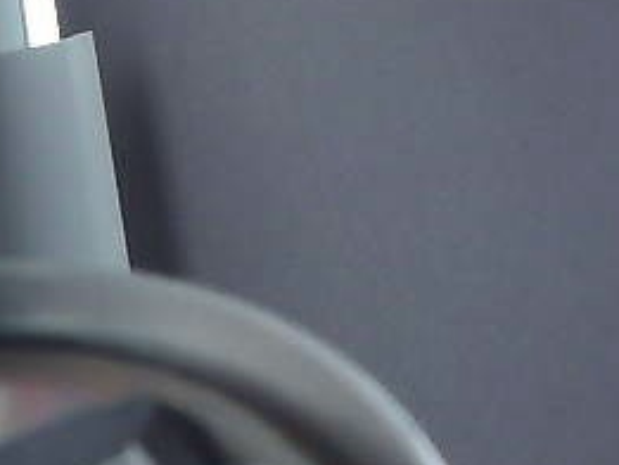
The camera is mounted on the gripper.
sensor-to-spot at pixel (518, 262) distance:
42 centimeters
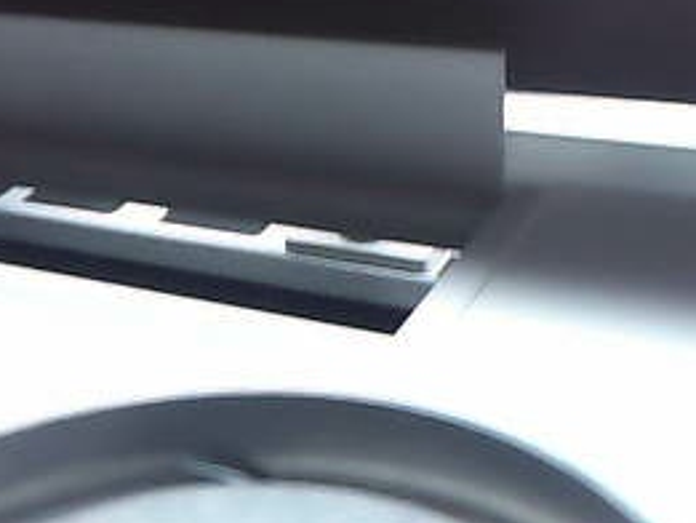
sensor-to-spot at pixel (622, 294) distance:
38 centimeters
